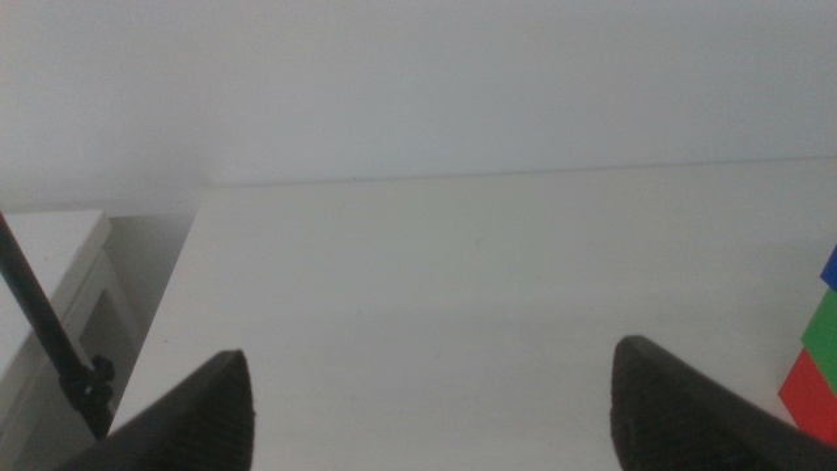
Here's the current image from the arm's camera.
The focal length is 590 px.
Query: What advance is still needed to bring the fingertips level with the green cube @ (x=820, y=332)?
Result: Around 238 mm forward.
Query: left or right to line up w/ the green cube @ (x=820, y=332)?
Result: Looks like right.
